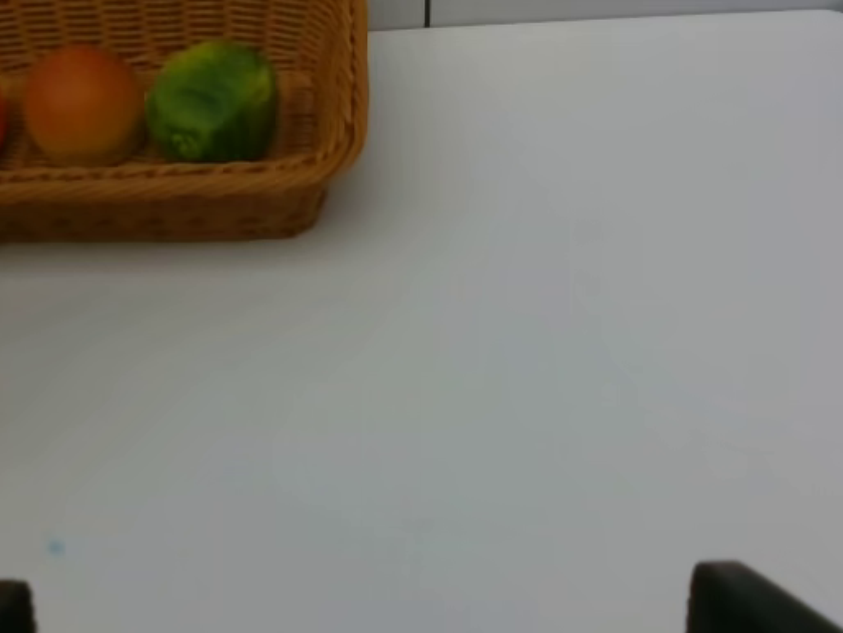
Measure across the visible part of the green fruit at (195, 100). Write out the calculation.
Real span ≈ 6.7 cm
Endpoints: (145, 100), (276, 100)
Span in pixels = 276 - 145 = 131 px
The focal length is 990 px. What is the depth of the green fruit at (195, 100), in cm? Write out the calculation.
Depth = focal length × real span / span in pixels = 990 × 6.7 / 131 = 50.6 cm
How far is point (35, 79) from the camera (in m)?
0.53
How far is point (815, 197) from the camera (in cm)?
50.8
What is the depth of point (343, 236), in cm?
51.8
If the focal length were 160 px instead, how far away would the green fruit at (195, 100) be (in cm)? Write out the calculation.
Depth = focal length × real span / span in pixels = 160 × 6.7 / 131 = 8.2 cm
